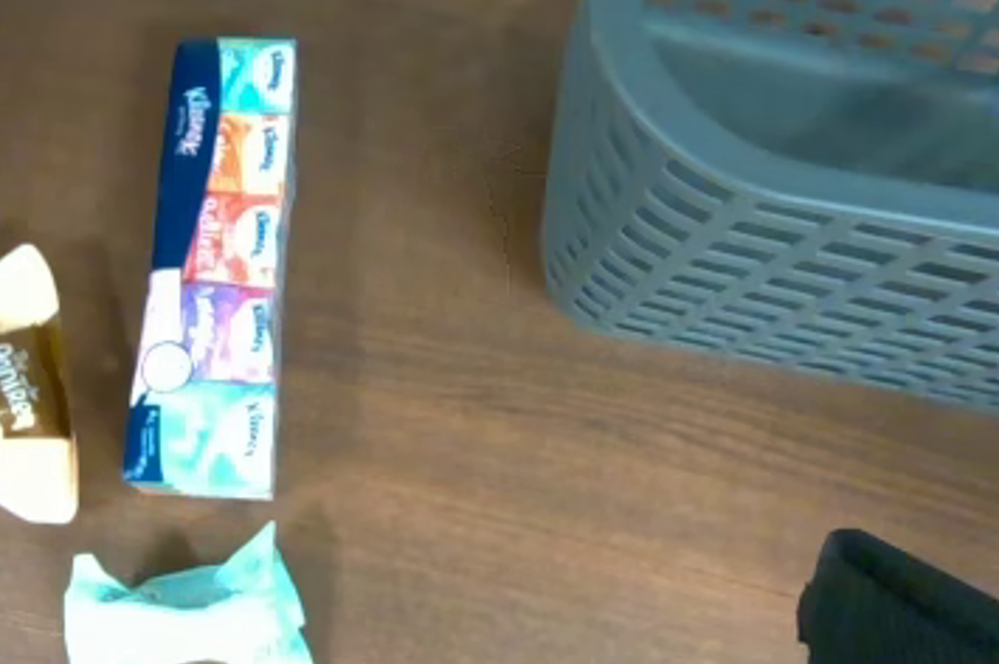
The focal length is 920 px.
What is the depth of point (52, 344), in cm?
50.4
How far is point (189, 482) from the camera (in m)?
0.453
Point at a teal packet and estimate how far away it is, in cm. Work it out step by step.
Position in the image: (206, 614)
Edges: (65, 644), (299, 607)
Apparent span = sqrt((299 - 65)**2 + (644 - 607)**2) = 237 px
True span ~ 11.4 cm
Depth = focal length * true span / apparent span = 920 * 11.4 / 237 = 44.3 cm
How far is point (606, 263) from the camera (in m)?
0.427
